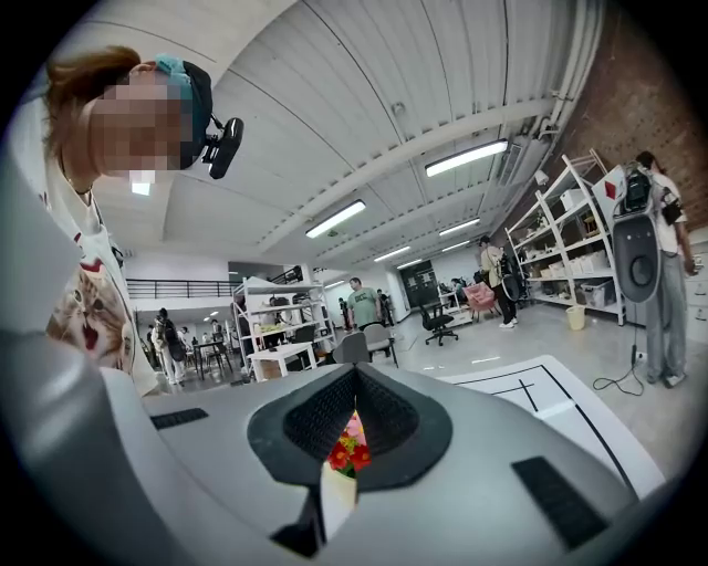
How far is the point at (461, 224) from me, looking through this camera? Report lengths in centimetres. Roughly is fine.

I'd say 416 centimetres.

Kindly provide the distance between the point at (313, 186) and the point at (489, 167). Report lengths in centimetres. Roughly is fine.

roughly 333 centimetres

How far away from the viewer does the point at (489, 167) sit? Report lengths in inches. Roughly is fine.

That's 93 inches.

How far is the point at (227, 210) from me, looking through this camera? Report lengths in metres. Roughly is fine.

The depth is 2.11 metres.

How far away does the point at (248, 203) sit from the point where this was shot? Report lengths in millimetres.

The depth is 2164 millimetres.

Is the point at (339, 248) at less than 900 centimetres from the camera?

yes

